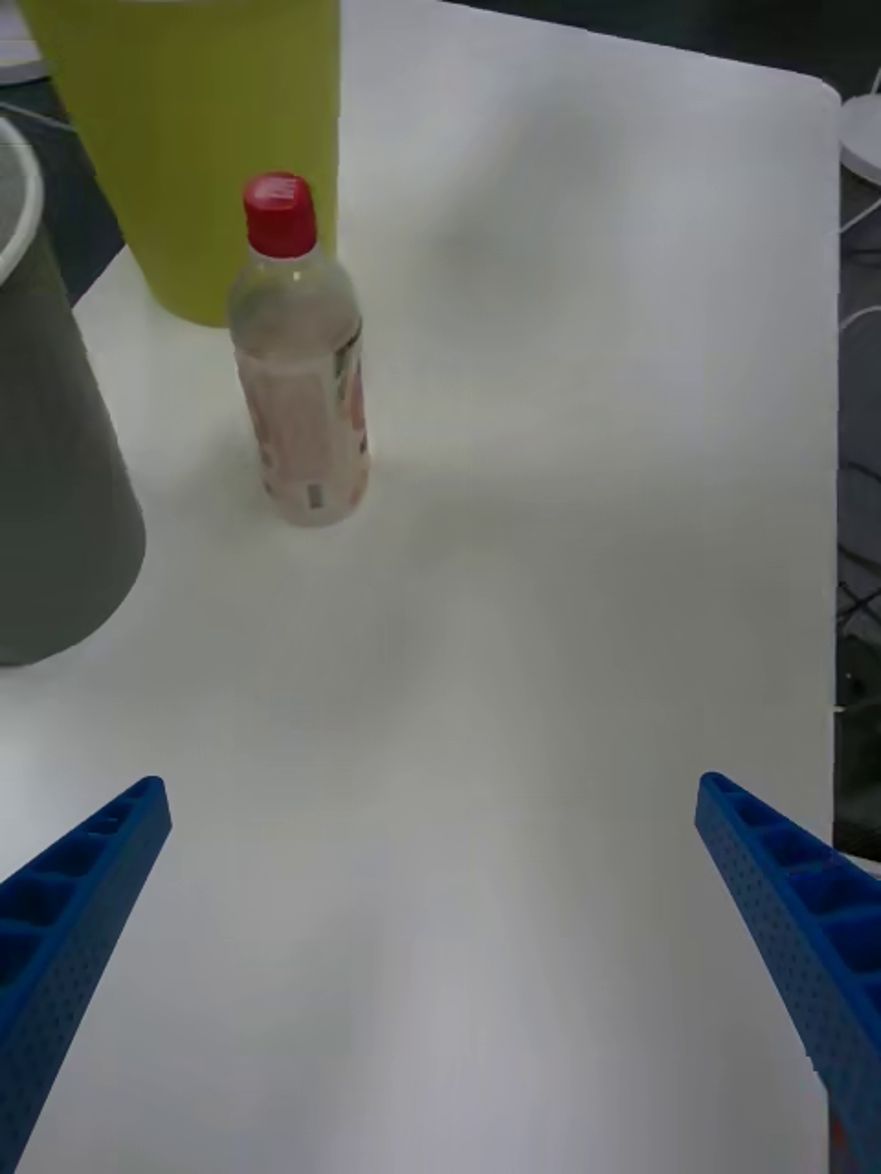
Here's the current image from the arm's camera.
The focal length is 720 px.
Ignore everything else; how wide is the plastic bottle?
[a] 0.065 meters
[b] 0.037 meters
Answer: a
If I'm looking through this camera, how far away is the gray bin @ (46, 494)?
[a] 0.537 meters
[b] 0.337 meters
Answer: b
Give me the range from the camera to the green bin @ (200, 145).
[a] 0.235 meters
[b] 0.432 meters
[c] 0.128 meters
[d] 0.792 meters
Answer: b
